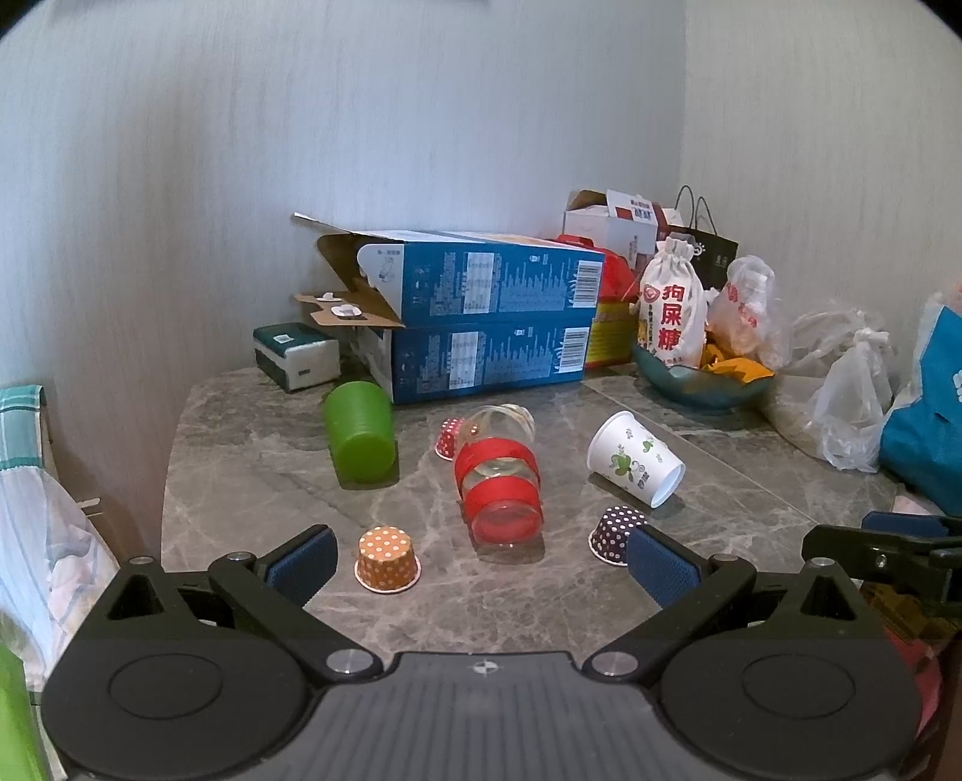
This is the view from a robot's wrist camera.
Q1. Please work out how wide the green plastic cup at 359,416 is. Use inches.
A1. 2.4in

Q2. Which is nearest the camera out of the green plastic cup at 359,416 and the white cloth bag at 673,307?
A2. The green plastic cup

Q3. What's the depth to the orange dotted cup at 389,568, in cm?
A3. 28.5cm

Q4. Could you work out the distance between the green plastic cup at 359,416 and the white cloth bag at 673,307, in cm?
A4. 44.2cm

